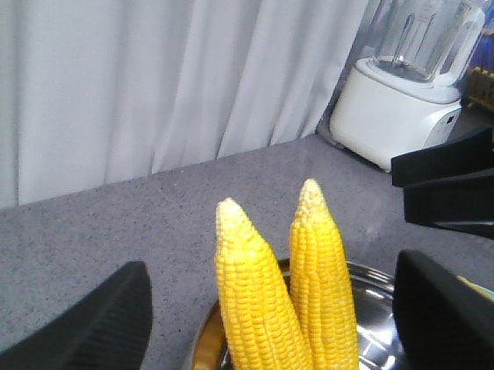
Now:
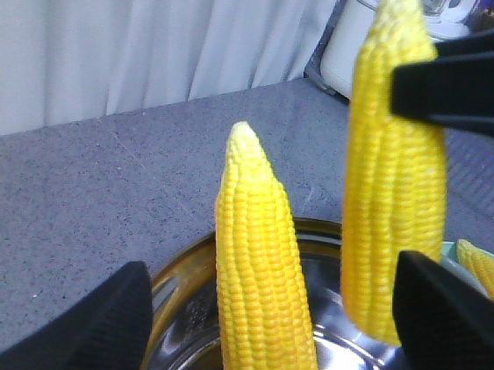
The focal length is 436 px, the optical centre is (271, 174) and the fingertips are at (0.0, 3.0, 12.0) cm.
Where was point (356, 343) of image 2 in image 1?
[365, 356]
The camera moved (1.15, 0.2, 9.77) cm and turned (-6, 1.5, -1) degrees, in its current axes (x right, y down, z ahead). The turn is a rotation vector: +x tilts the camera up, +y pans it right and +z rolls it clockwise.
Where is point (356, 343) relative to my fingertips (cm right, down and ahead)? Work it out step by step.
In image 1: (365, 356)
Lens distortion: small
With the camera's turn undone = (365, 356) rotated by (6, -1.5, 1) degrees = (347, 305)
Shift in y = 305 - 343 = -38 px
Pixels from centre = 305 - 174 = 131 px
Depth = (focal length * move down - pixels from centre * move ahead) / shift = (436 * 0.2 - 131 * 9.77) / (-38) = (87.2 - 1279.87) / (-38) = -1192.67 / (-38) = 31.4 cm
Right of the camera = (x - centre x) * depth / focal length = (356 - 271) * 31.4 / 436 = 6.1 cm
Down from the camera = (y - centre y) * depth / focal length = (343 - 174) * 31.4 / 436 = 12.2 cm
Offset = (right, down, depth) - fingertips = (6.1, 12.2, 31.4) - (0.0, 3.0, 12.0) = (6.1, 9.2, 19.4) cm
Between the fingers? no
